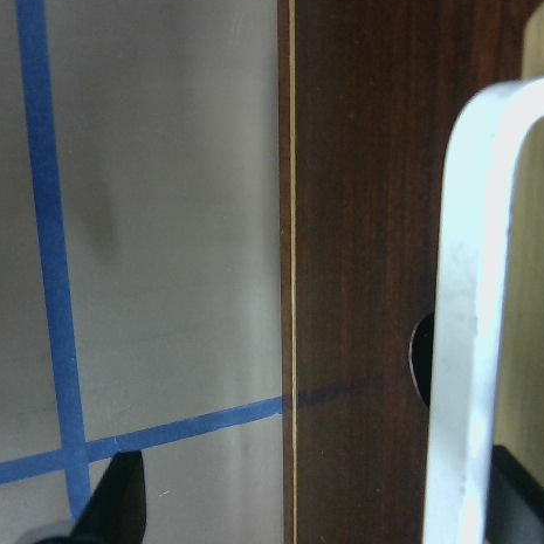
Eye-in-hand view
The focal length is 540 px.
Relative move from jaws to the white handle at (472, 311)? Use cm.
right 3.1, then up 5.3, then back 4.2

